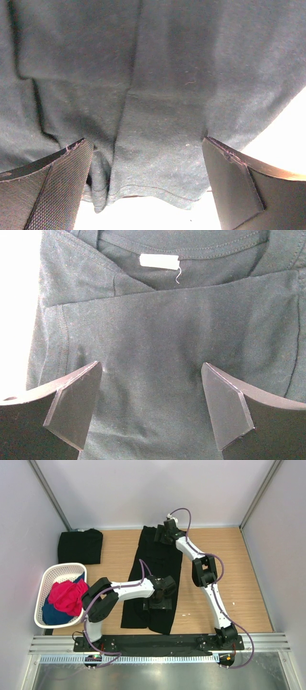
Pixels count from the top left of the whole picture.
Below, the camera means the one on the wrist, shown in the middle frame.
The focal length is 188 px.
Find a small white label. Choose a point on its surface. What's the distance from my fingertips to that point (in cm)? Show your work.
Where the fingertips would meet: at (150, 367), depth: about 14.9 cm
Small white label: at (159, 261), depth: about 15.3 cm
Ahead = object depth - fingertip depth = 15.3 - 14.9 = 0.4 cm
Right of the fingertips: about 0.8 cm
Down from the fingertips: about -8.6 cm
Straight-line distance = sqrt(ahead^2 + right^2 + down^2) = sqrt(0.4^2 + 0.8^2 + (-8.6)^2) = 8.6 cm
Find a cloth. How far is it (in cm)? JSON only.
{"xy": [167, 326], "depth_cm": 14.7}
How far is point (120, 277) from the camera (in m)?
0.156
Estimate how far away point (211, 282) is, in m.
0.144
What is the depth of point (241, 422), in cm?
8.3
